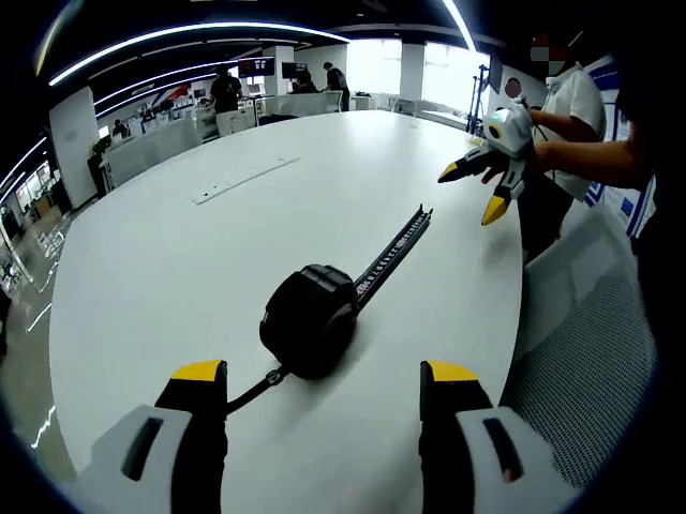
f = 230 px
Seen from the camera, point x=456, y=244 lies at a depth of 32.3 centimeters.
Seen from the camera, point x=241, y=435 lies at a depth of 13.9 centimeters.
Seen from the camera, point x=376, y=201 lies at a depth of 40.4 centimeters.
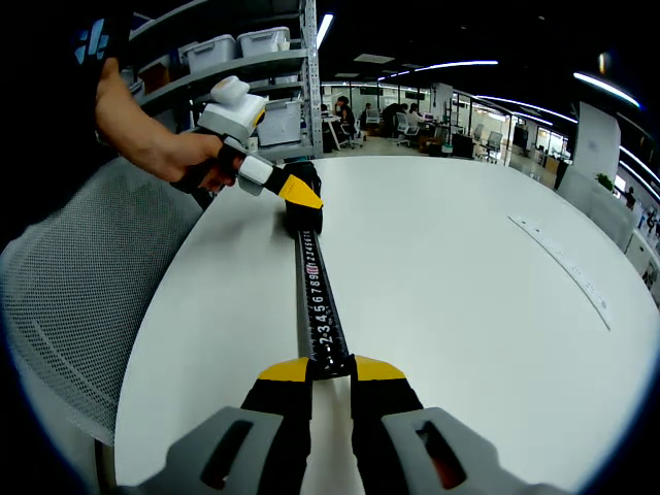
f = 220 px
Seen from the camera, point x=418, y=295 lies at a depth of 19.2 centimeters.
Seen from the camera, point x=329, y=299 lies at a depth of 15.8 centimeters.
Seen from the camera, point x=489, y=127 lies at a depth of 390.4 centimeters.
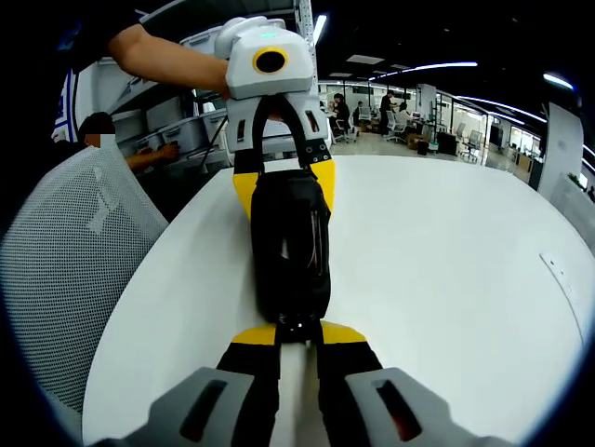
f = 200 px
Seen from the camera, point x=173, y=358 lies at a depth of 9.9 centimeters.
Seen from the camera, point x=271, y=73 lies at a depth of 12.6 centimeters.
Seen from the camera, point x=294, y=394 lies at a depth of 8.6 centimeters.
